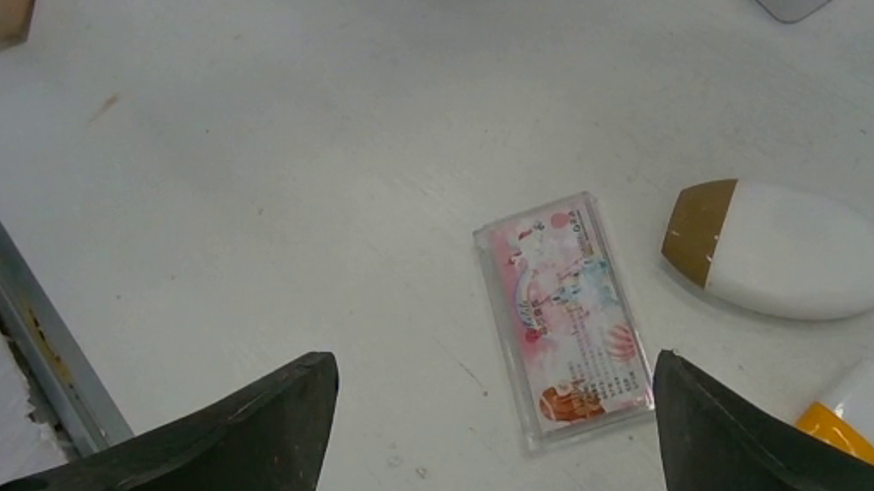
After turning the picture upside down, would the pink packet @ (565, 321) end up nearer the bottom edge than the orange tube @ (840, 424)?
yes
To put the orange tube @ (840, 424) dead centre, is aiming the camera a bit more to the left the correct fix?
no
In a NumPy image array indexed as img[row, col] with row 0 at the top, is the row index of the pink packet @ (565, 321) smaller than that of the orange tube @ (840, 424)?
yes
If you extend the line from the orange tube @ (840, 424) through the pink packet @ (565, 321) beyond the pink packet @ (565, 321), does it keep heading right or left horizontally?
left
